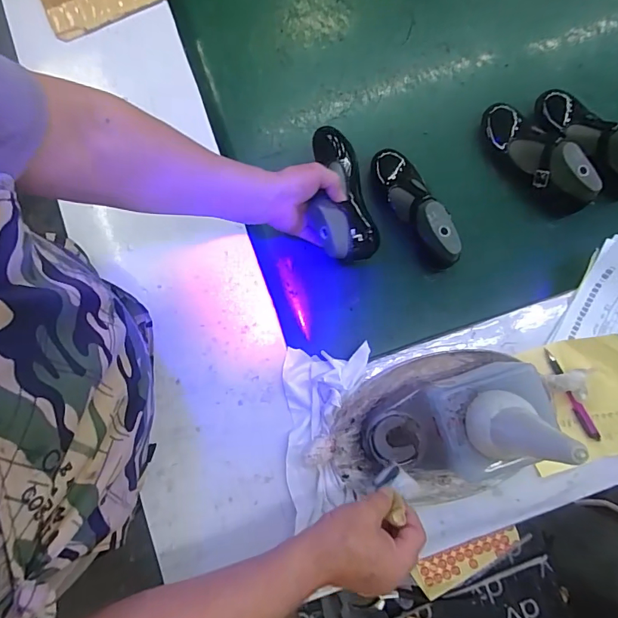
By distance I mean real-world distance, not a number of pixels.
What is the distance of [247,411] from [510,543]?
44.5 cm

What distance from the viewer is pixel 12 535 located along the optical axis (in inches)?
8.63

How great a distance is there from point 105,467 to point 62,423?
6.9 cm

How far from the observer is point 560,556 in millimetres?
1428

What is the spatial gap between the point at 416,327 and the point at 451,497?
0.767ft

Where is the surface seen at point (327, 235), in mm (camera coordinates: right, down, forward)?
(25, -100, 604)

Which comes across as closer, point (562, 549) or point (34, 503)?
point (34, 503)

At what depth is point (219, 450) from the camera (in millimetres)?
596

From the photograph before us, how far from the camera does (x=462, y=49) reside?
28.55 inches

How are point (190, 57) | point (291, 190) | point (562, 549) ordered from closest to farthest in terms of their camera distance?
1. point (291, 190)
2. point (190, 57)
3. point (562, 549)

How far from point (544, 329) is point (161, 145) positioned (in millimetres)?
532

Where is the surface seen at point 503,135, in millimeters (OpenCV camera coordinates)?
(296, -266, 676)

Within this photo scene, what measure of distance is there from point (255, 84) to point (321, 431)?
0.572 m

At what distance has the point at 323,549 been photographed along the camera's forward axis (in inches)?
16.00

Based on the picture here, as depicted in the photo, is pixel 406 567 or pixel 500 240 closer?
pixel 406 567

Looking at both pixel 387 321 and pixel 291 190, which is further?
pixel 387 321

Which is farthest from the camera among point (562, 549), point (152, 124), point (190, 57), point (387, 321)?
point (562, 549)

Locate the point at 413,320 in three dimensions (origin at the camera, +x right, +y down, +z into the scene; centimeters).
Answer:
(15.8, 1.7, 67.1)

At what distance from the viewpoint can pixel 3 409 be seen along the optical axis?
21.6 centimetres

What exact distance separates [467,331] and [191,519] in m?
0.443

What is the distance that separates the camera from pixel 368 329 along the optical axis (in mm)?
675

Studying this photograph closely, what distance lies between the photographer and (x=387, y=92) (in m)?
0.716

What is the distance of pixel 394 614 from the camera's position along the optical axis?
669 millimetres
